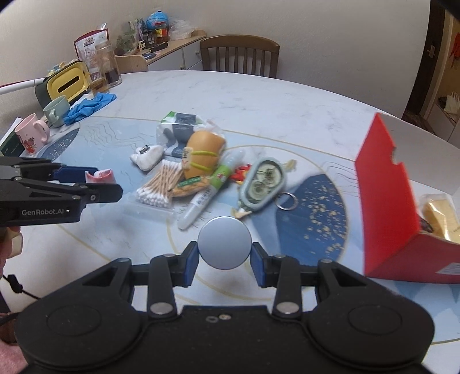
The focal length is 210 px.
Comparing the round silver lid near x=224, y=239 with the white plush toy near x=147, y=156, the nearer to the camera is the round silver lid.
